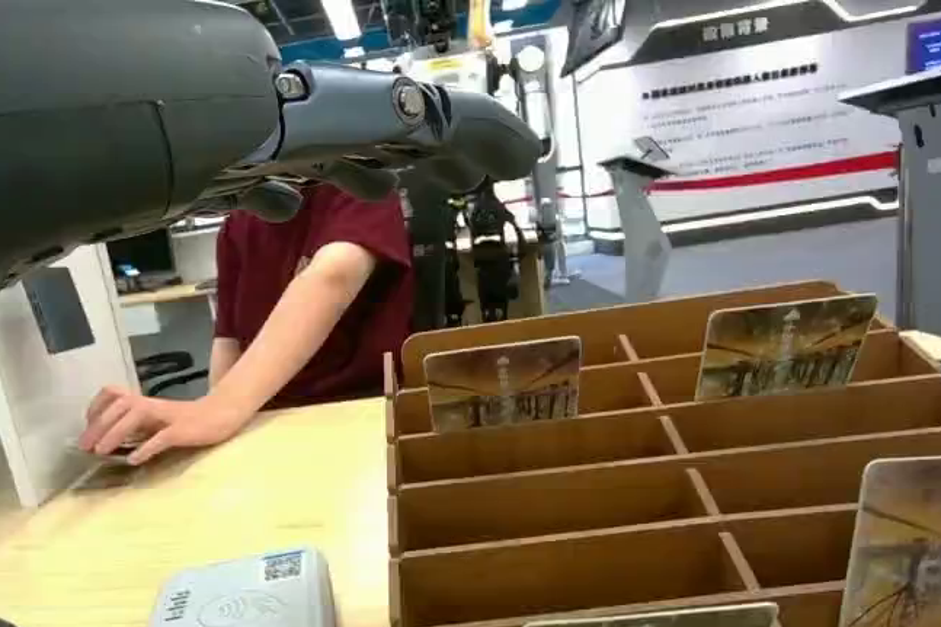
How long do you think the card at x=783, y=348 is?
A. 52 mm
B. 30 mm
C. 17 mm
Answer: A
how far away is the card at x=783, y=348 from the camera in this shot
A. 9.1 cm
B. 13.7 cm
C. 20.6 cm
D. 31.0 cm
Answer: C
